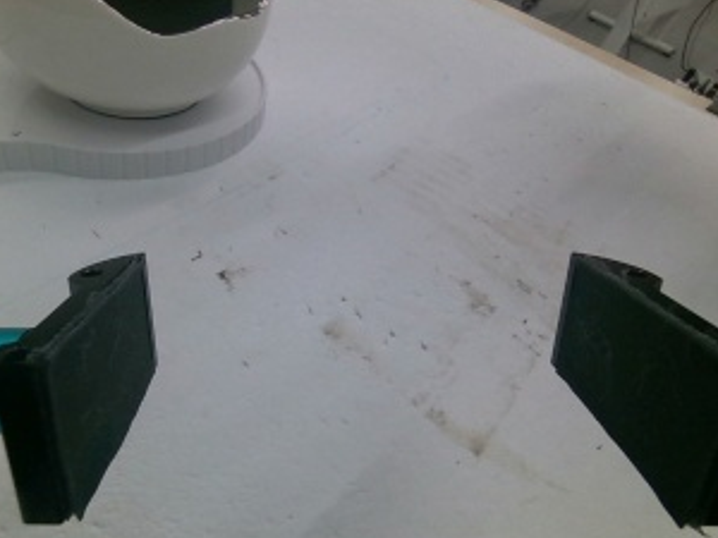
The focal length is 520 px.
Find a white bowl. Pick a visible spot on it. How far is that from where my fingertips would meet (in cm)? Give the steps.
Where the fingertips would meet: pixel (353, 311), depth ≈ 11.4 cm
White bowl: pixel (130, 70), depth ≈ 22.6 cm
Forward = object depth - fingertip depth = 22.6 - 11.4 = 11.2 cm
Right of the fingertips ≈ -8.7 cm
Down from the fingertips ≈ -9.8 cm
Distance = √(forward² + right² + down²) = √(11.2² + (-8.7)² + (-9.8)²) = 17.2 cm
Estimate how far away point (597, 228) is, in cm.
30.8
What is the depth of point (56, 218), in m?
0.224
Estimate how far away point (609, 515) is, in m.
0.183
